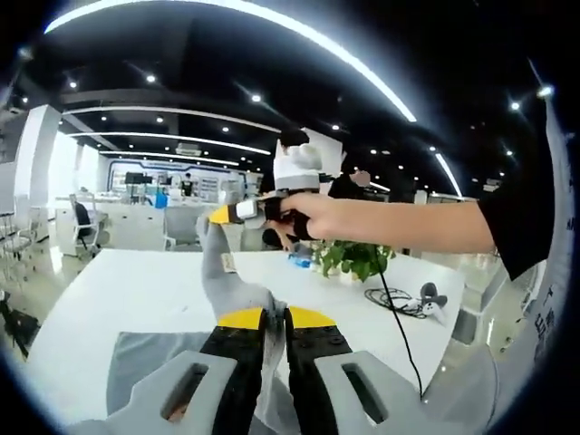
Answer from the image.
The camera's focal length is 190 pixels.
The estimated depth of the spot at pixel column 240, row 73 from the camera is 2.21m.
The spot at pixel column 379, row 143 sits 3.62m from the camera.
Of the spot at pixel column 153, row 294 and the spot at pixel column 344, row 84, the one farther from the camera is the spot at pixel column 344, row 84.
